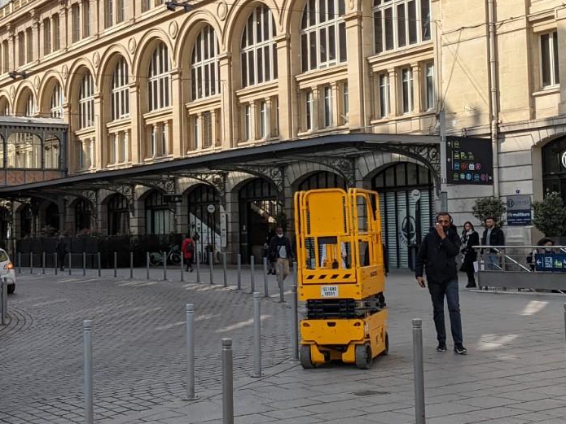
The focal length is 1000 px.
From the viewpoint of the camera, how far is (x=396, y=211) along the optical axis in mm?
41639

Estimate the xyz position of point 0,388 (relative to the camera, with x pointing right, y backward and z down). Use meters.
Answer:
(-3.44, -12.15, 2.15)

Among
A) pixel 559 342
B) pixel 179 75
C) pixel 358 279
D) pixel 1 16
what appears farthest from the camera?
pixel 1 16

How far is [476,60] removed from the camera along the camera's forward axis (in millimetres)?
36760

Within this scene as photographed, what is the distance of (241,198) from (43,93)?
90.5 feet

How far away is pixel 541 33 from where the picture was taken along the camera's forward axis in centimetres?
3514

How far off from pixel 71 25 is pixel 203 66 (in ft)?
57.8

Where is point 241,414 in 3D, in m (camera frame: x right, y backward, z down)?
(-0.41, -9.84, 1.97)

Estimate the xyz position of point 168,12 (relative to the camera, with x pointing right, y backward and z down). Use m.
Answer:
(-6.52, -55.79, -11.31)

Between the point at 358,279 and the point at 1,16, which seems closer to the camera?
the point at 358,279

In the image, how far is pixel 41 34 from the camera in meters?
72.3

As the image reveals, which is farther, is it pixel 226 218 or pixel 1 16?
pixel 1 16

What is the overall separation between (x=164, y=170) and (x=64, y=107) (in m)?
27.9

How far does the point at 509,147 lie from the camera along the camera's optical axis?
117 feet

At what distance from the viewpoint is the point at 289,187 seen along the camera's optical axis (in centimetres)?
4483

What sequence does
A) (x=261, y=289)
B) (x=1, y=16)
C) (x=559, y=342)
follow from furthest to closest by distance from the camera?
(x=1, y=16) > (x=261, y=289) > (x=559, y=342)

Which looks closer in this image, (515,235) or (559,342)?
(559,342)

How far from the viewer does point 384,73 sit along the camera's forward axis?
139 ft

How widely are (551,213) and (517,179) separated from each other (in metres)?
4.36

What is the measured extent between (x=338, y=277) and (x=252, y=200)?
36.9m

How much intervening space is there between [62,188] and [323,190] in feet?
144

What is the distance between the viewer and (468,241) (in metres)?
27.1

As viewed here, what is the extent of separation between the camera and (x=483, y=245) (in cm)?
2859
